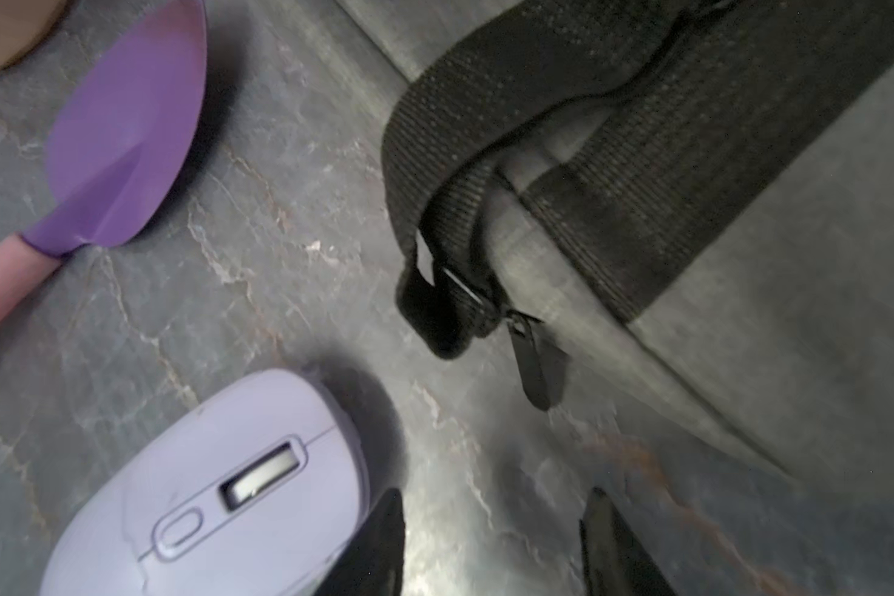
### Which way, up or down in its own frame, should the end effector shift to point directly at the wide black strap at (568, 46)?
For pointing at the wide black strap at (568, 46), the required vertical shift in the gripper's own frame is up.

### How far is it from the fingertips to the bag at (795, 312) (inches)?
The fingertips are 3.2 inches from the bag at (795, 312).

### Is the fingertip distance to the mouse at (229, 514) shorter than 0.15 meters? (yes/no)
yes

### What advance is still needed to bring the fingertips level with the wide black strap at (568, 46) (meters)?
0.043 meters forward.

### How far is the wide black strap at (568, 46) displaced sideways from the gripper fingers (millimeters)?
Roughly 18 millimeters right.

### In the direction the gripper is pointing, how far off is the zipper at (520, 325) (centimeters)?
Approximately 2.5 centimeters.

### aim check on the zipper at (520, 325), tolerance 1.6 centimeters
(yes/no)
no

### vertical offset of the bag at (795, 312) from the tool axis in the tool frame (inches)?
The up/down offset of the bag at (795, 312) from the tool axis, in the end effector's frame, is 1.8 inches up.

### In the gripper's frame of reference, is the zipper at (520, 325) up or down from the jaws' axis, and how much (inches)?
The TCP, moving up or down in the gripper's frame to center on the zipper at (520, 325), needs to go 1.4 inches up.

